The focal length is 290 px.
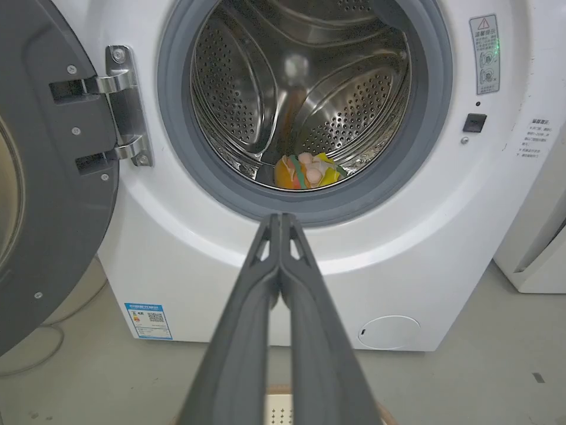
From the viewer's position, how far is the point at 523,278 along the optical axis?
71.4 cm

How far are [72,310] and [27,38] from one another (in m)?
0.639

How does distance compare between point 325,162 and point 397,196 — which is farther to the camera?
point 325,162

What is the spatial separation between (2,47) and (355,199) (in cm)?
39.7

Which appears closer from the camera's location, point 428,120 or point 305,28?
point 428,120

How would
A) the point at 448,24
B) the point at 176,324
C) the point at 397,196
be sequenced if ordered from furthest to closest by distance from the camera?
1. the point at 176,324
2. the point at 397,196
3. the point at 448,24

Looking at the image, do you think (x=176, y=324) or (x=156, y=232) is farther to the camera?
(x=176, y=324)

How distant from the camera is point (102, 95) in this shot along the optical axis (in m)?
0.300

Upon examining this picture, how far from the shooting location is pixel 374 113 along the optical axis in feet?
2.339

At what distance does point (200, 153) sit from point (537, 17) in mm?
399

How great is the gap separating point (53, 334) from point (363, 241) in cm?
68.1

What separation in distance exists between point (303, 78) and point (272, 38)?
0.112 metres

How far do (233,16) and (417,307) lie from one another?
0.683 metres

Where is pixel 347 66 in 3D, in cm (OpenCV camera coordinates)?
(14.8, -33.7, 65.6)

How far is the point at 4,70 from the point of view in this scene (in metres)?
0.229

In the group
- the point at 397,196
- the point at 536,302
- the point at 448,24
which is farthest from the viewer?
the point at 536,302

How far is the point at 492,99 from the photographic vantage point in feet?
1.060

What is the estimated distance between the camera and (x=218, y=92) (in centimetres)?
70.2

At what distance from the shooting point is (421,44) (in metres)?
0.295

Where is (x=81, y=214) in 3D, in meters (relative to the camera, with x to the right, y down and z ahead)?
(-0.228, 0.002, 0.323)

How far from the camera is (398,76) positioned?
658 mm

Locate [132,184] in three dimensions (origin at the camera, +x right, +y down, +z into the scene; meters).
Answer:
(-0.206, -0.038, 0.391)

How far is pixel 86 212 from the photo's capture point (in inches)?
12.82
